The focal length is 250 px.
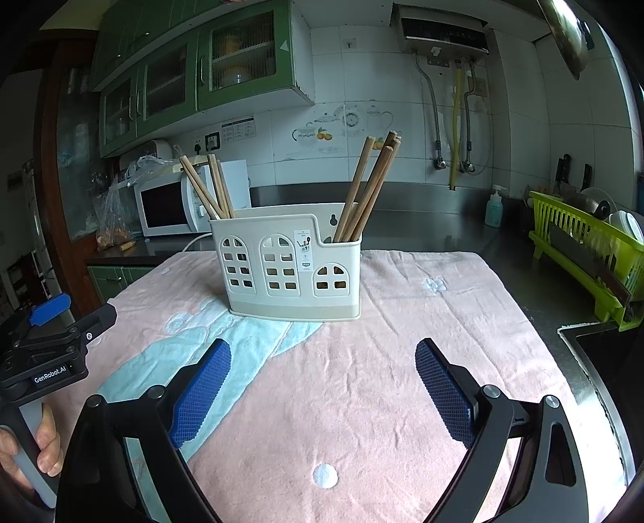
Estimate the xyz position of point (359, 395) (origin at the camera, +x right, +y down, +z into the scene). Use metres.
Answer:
(0.037, 0.117, 0.217)

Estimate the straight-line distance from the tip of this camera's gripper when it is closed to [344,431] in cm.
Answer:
11.4

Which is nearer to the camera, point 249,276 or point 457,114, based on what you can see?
point 249,276

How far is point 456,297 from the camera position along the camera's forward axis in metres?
0.35

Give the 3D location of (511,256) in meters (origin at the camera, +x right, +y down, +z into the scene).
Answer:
(0.511, -0.048, 0.520)

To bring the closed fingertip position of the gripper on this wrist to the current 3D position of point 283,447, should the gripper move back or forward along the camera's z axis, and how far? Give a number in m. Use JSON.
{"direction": "forward", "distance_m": 0.041}

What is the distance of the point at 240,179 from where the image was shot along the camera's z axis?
94.3 centimetres

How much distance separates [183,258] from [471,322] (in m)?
0.66

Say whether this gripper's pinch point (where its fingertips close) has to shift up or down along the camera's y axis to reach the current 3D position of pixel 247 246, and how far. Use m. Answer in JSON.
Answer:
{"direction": "up", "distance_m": 0.070}

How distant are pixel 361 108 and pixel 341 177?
12.80 inches

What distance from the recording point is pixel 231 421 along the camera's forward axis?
0.19m

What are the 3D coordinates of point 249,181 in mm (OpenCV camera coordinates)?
(-332, -429, 1059)

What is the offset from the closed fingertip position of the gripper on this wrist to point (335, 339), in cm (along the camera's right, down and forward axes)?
(1.7, 4.4, 16.5)

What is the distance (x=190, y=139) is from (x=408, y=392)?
4.516 feet

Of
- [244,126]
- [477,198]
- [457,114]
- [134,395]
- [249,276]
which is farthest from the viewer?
[244,126]

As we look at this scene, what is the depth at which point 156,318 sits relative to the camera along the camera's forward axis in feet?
1.13

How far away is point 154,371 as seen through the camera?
9.51 inches

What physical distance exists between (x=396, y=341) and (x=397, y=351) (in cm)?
1.6

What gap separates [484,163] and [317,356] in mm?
1074

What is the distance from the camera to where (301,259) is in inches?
11.58

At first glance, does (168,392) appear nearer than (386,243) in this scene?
Yes

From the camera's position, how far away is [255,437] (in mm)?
179

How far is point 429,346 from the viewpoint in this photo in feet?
0.32

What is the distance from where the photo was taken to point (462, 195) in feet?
3.00

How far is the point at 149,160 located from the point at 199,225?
40.3 cm

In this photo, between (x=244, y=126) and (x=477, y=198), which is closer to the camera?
(x=477, y=198)

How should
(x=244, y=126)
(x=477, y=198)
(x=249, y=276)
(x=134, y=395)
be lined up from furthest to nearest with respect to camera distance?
(x=244, y=126)
(x=477, y=198)
(x=249, y=276)
(x=134, y=395)
